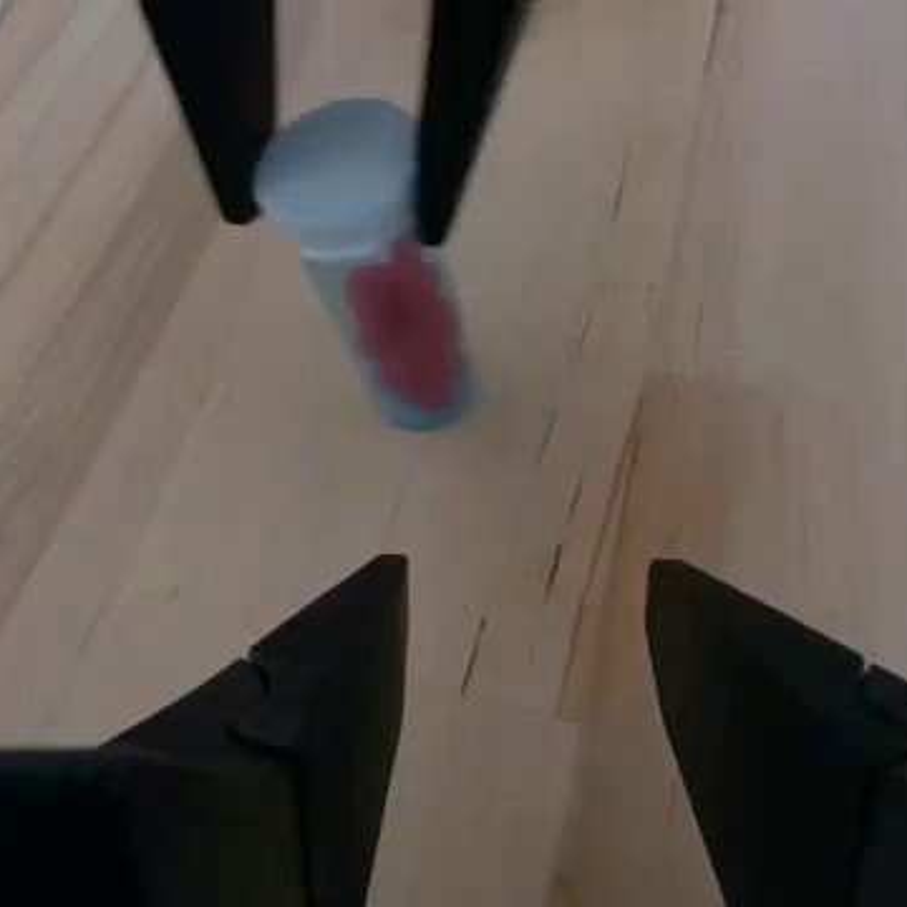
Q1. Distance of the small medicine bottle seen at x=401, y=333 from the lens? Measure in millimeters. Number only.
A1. 142

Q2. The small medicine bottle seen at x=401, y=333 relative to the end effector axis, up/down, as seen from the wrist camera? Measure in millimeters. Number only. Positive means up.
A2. 28

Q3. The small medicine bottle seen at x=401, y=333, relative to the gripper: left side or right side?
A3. left

